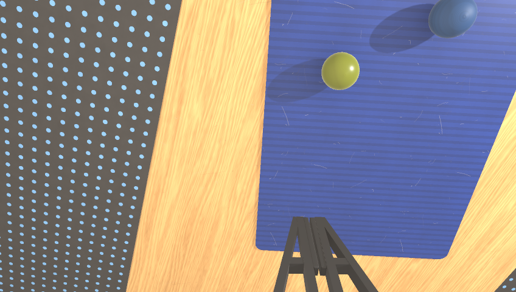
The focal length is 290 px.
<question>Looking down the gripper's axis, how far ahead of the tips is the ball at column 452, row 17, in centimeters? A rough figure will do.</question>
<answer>21</answer>
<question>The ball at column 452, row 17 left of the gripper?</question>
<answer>No.</answer>
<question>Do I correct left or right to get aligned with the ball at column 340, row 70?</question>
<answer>right</answer>
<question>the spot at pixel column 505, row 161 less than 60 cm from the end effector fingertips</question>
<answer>Yes.</answer>
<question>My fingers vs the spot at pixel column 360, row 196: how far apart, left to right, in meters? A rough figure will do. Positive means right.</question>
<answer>0.12</answer>
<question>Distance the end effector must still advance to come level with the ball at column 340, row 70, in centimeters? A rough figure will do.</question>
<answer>20</answer>
